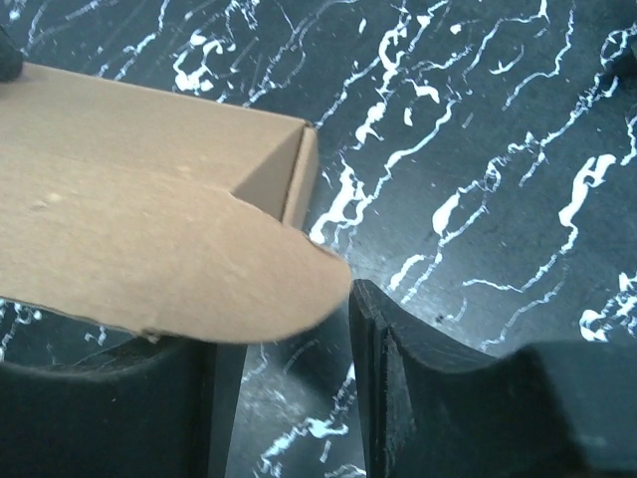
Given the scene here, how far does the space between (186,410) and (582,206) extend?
23.7cm

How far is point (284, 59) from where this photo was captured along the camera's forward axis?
25.0 cm

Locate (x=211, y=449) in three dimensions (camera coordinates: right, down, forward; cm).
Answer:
(-2.7, 5.2, 9.8)

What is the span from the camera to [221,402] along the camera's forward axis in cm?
10.3

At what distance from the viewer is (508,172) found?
231 mm

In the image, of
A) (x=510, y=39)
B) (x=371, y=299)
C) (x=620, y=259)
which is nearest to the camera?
(x=371, y=299)

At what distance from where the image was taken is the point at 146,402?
0.212 ft

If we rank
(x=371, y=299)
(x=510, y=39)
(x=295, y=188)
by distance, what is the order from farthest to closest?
1. (x=510, y=39)
2. (x=295, y=188)
3. (x=371, y=299)

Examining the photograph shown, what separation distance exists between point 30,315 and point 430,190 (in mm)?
250

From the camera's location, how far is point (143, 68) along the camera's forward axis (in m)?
0.254

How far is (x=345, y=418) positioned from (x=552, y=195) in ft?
0.573

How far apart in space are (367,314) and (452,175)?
150mm

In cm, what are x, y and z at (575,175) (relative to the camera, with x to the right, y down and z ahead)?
(15.1, -3.9, 22.8)

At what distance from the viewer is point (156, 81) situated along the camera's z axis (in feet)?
0.827

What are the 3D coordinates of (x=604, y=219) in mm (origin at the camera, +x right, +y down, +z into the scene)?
(165, -13, 224)

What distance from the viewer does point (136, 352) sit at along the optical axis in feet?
0.256

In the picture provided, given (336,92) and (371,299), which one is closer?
(371,299)

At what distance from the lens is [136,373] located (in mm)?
61

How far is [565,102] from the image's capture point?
0.236 metres

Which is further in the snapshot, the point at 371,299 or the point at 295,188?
the point at 295,188
